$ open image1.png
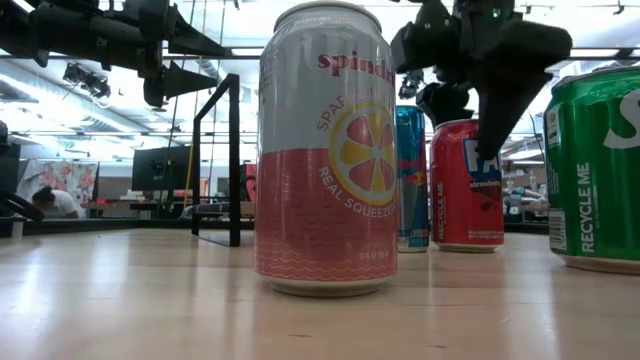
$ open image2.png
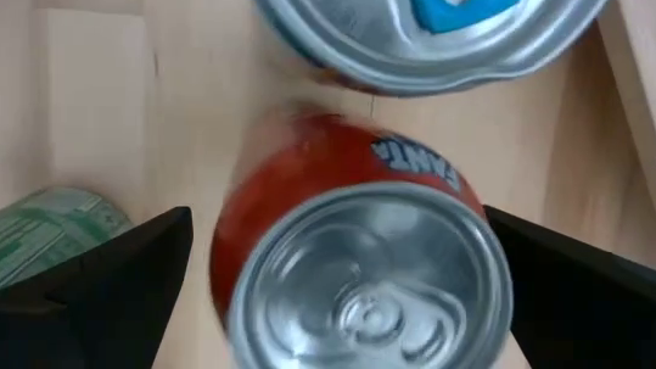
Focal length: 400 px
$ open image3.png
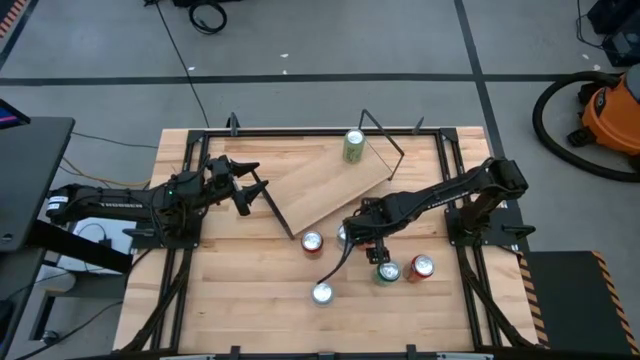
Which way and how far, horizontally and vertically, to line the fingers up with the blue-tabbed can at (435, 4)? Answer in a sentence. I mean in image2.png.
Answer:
To aim the arm at the blue-tabbed can at (435, 4), jog it 1.4 cm right and 5.6 cm up.
